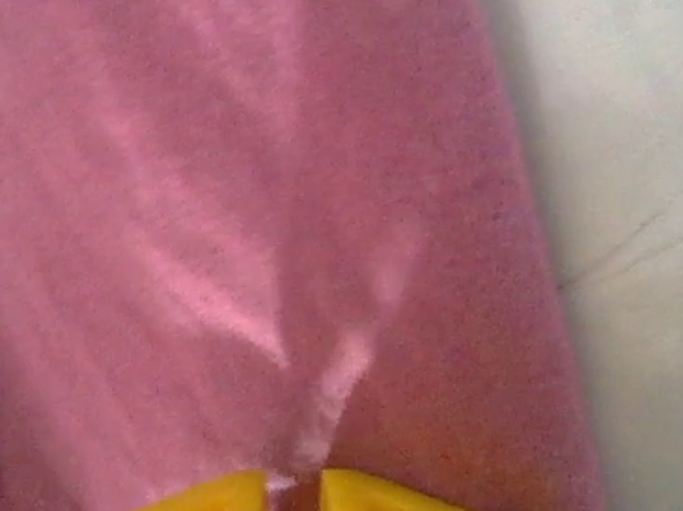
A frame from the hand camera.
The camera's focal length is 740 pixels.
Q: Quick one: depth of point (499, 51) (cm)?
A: 6.3 cm
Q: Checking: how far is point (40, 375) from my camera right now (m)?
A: 0.121 m
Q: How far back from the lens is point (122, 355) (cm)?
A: 10.7 cm
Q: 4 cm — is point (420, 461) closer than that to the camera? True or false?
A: False
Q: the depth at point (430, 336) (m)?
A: 0.079 m
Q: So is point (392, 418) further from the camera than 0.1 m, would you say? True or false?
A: False
